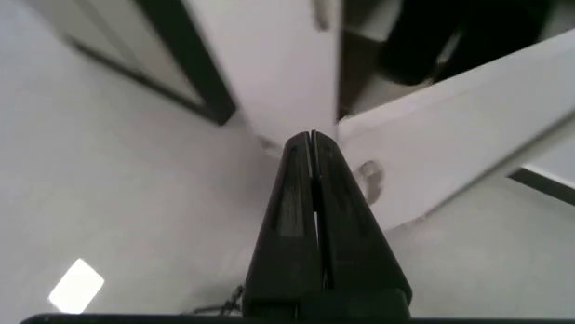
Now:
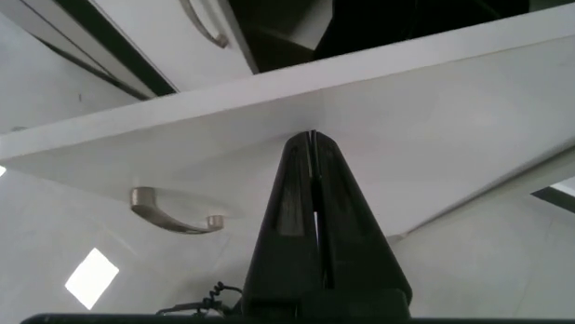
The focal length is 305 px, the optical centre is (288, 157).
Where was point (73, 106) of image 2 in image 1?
[94, 101]
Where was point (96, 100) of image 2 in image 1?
[117, 95]
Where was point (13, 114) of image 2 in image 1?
[31, 107]
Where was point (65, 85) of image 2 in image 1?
[85, 81]
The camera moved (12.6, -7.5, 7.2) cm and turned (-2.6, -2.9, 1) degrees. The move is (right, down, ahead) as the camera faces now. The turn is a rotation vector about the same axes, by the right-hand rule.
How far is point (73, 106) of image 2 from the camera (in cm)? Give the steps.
Same point in image 1: (94, 101)
Lens distortion: small
With the camera's turn undone = (94, 101) rotated by (2.6, 2.9, -1) degrees = (112, 92)
Shift in x = 112 − 73 = 39 px
Pixels from centre = 112 − 288 = -176 px
Depth = (focal length × move right − pixels from centre × move ahead) / shift = (305 × 12.6 − (-176) × 7.2) / 39 = (3843 − (-1267.2)) / 39 = 5110.2 / 39 = 131.0 cm
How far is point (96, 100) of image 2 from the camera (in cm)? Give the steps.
Same point in image 1: (117, 95)
Lens distortion: small
With the camera's turn undone = (117, 95) rotated by (2.6, 2.9, -1) degrees = (134, 85)
Shift in x = 134 − 96 = 38 px
Pixels from centre = 134 − 288 = -154 px
Depth = (focal length × move right − pixels from centre × move ahead) / shift = (305 × 12.6 − (-154) × 7.2) / 38 = (3843 − (-1108.8)) / 38 = 4951.8 / 38 = 130.3 cm
